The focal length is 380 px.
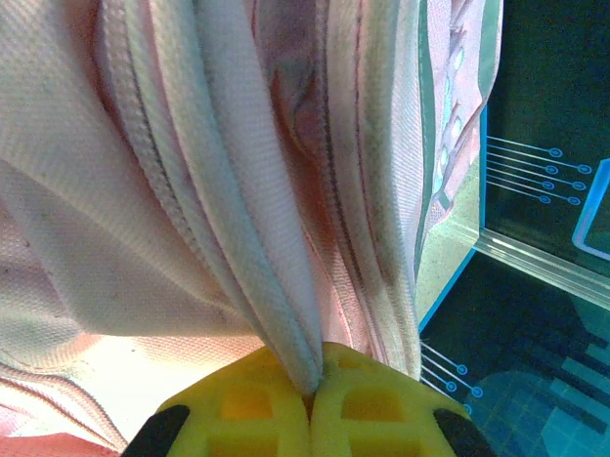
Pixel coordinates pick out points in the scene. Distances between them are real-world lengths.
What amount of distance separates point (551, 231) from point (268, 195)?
0.76 meters

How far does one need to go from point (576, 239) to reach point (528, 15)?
16.22 inches

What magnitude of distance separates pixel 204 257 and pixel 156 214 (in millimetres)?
13

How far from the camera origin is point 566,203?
23.73 inches

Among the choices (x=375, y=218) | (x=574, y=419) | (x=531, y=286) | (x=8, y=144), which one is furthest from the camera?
(x=531, y=286)

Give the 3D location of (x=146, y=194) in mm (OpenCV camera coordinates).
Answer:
(-28, -6, 67)

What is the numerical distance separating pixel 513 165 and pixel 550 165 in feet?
0.19

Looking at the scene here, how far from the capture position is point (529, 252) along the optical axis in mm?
745

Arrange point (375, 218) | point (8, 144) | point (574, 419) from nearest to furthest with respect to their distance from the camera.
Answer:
point (8, 144) < point (375, 218) < point (574, 419)

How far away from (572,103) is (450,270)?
1.147 ft

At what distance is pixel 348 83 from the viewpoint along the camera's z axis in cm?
7.1

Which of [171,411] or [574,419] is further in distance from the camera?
[574,419]

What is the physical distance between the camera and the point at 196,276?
7.6 centimetres

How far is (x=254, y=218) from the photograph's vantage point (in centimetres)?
6.3

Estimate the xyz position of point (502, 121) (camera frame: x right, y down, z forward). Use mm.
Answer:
(292, -158, 556)

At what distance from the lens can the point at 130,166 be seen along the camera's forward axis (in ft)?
0.21

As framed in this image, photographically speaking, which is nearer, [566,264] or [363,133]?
[363,133]

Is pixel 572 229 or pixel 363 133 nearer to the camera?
pixel 363 133

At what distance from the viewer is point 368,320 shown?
0.316 ft

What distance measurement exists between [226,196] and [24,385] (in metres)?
0.08

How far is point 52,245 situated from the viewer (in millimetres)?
75

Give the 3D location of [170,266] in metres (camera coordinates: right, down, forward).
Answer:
(-0.026, 0.007, 0.075)

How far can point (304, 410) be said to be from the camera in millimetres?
63
